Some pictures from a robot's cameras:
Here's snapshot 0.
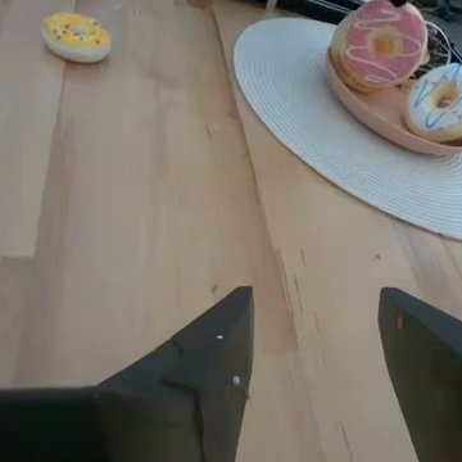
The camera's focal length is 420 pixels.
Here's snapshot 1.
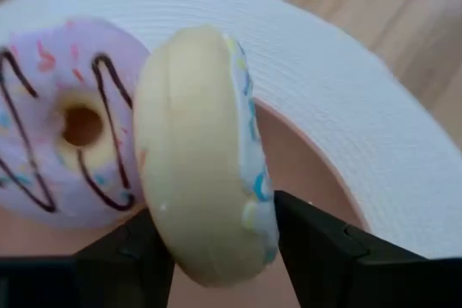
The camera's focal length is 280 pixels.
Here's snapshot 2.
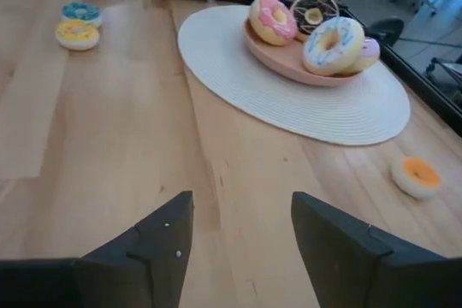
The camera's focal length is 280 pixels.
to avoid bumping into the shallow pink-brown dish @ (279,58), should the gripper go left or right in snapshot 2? left
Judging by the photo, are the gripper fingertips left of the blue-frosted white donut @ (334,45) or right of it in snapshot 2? left
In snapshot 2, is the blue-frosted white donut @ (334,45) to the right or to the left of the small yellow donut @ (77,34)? right
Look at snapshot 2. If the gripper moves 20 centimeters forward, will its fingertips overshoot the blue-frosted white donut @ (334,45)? no
